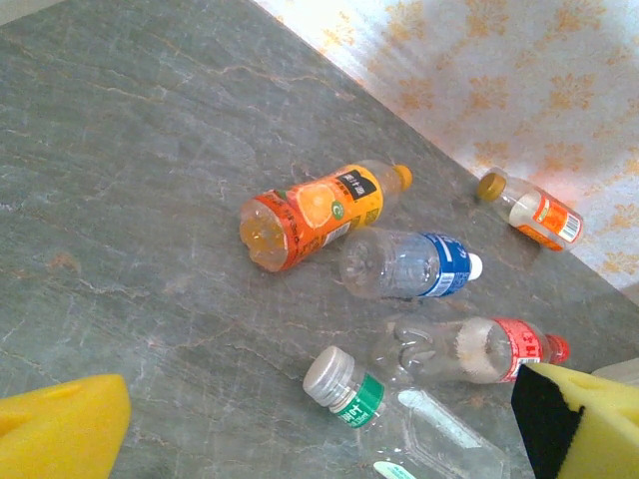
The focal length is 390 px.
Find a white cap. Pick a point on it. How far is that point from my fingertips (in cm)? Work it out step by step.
Where the fingertips would meet: at (319, 385), depth ≈ 9.4 cm
White cap: at (326, 379), depth ≈ 27.2 cm
Ahead = object depth - fingertip depth = 27.2 - 9.4 = 17.8 cm
Right of the fingertips ≈ 0.7 cm
Down from the fingertips ≈ 6.2 cm
Straight-line distance = √(ahead² + right² + down²) = √(17.8² + 0.7² + 6.2²) = 18.9 cm
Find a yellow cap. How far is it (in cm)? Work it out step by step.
Position in the image: (491, 185)
Opposite edges: (482, 199), (498, 175)
Span in pixels = √((498 - 482)² + (199 - 175)²) = 29 px
Real span ≈ 3.8 cm
Distance = focal length × real span / span in pixels = 390 × 3.8 / 29 = 51.1 cm
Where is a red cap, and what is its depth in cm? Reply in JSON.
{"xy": [560, 348], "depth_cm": 41.7}
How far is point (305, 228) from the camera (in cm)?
30.5
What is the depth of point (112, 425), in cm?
8.9
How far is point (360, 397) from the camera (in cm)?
27.3
